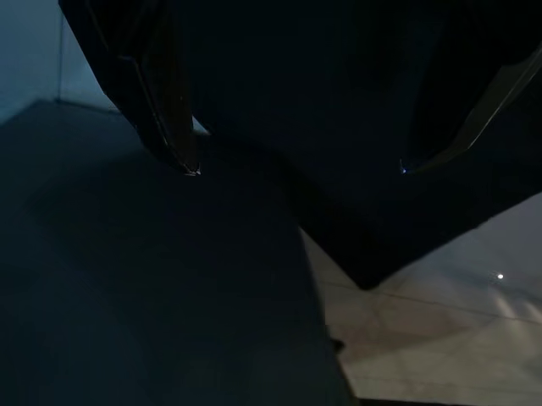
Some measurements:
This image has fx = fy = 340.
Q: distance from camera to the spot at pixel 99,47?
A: Approx. 6.6 cm
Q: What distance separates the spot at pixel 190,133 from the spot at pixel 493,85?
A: Approx. 7.9 cm
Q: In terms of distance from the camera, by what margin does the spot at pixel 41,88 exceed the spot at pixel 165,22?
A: Approx. 61.2 cm
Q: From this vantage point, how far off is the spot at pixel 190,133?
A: Approx. 10.4 cm
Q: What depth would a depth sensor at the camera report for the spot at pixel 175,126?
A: Approx. 8.7 cm
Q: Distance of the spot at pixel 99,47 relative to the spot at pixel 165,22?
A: Approx. 1.5 cm
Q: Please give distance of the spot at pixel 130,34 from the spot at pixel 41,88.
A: Approx. 79.3 cm
